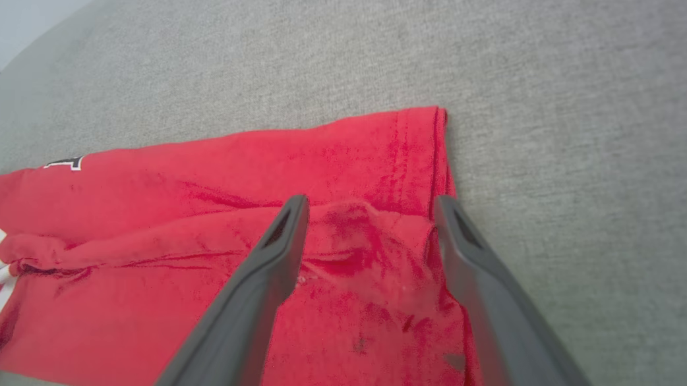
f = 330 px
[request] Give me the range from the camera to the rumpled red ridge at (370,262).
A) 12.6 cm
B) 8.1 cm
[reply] A) 12.6 cm
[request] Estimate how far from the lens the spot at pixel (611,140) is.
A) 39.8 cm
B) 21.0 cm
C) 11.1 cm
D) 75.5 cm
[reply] C) 11.1 cm
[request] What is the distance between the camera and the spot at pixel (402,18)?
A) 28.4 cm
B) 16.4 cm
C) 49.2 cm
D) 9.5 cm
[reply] B) 16.4 cm
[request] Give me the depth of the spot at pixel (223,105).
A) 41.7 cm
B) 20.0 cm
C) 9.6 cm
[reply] B) 20.0 cm
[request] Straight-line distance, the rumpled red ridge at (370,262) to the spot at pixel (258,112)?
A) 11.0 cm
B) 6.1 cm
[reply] A) 11.0 cm
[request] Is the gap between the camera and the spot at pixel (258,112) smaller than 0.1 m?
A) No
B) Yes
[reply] A) No
